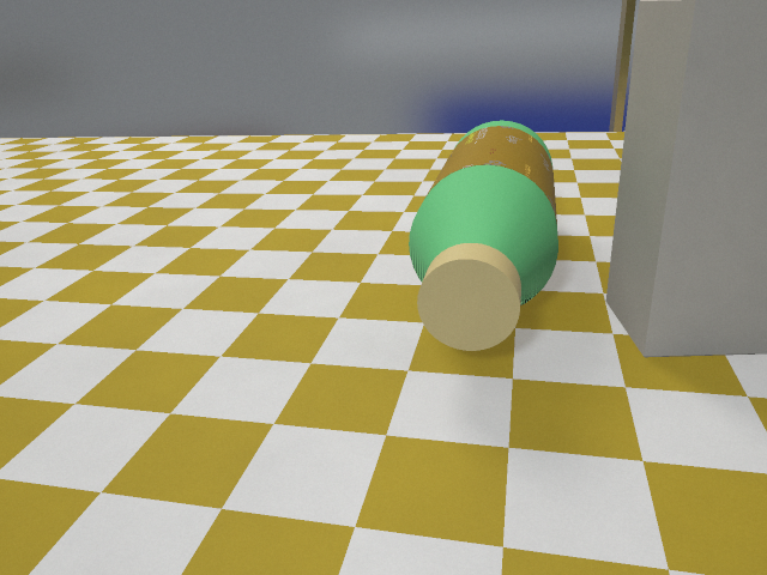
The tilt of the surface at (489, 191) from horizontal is 25°.
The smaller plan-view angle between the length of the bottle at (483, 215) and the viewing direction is 15°.
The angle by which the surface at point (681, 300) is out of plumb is 0°.
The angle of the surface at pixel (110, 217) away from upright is 90°.
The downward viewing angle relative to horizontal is 25°.
